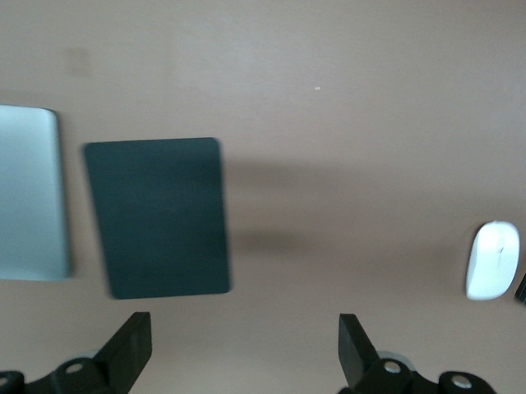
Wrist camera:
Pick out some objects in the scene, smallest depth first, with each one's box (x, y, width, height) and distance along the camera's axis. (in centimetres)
1. silver laptop: [0, 105, 69, 176]; 38.2 cm
2. black mouse pad: [84, 138, 146, 161]; 39.1 cm
3. white computer mouse: [466, 221, 53, 79]; 41.3 cm

